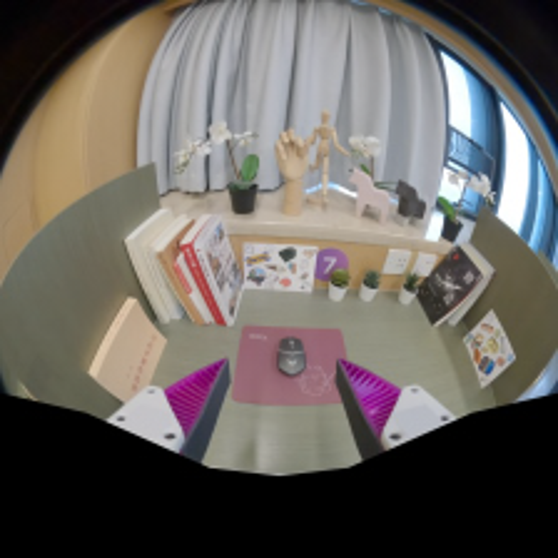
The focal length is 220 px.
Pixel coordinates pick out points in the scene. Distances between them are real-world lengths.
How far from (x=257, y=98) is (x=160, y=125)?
407 mm

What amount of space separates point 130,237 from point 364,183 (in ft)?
2.13

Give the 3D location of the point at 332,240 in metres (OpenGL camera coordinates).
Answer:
(0.150, 0.107, -0.599)

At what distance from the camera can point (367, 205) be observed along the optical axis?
761mm

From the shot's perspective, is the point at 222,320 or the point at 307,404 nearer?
the point at 307,404

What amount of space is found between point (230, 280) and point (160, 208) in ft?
0.97

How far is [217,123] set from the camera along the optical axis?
0.41m

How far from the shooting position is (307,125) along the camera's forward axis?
70.3 centimetres

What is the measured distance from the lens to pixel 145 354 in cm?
41.7

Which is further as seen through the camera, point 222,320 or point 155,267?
point 222,320

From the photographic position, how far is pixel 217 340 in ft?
1.72

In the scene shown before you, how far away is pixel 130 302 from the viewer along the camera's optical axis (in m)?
0.41

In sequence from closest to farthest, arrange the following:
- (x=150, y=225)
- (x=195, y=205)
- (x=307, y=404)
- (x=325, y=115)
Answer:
(x=307, y=404) < (x=150, y=225) < (x=325, y=115) < (x=195, y=205)

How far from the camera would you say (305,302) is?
0.65 meters

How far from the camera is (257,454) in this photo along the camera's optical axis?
30.8 centimetres

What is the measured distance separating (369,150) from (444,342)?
650 millimetres

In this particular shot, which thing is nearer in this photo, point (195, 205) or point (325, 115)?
point (325, 115)

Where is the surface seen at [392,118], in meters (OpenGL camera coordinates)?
(0.496, 0.703, -0.654)

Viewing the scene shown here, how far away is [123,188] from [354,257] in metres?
0.65

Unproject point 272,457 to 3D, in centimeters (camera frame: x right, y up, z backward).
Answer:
(-1.3, -33.8, -30.5)

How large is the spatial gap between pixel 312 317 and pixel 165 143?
88.1cm

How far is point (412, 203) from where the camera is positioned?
578mm

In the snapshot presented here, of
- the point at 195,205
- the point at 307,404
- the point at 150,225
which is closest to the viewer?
the point at 307,404
